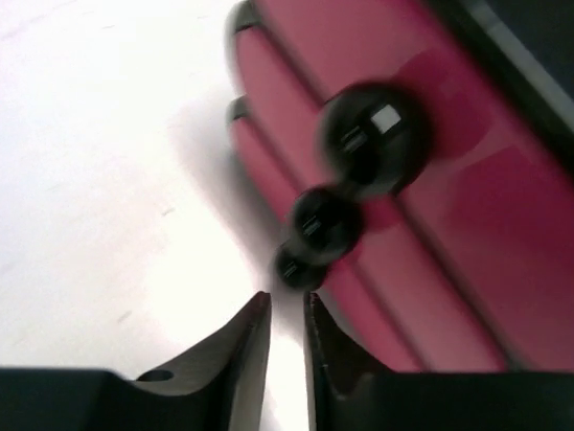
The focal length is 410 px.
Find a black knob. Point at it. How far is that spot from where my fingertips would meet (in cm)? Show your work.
Where the fingertips would meet: pixel (286, 303), depth ≈ 14.9 cm
Black knob: pixel (376, 131), depth ≈ 10.2 cm
Ahead = object depth - fingertip depth = 10.2 - 14.9 = -4.7 cm
Right of the fingertips ≈ 2.5 cm
Down from the fingertips ≈ -4.8 cm
Distance = √(ahead² + right² + down²) = √((-4.7)² + 2.5² + (-4.8)²) = 7.2 cm
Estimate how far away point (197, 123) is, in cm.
27.1
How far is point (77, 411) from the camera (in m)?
0.03
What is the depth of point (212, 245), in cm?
24.7
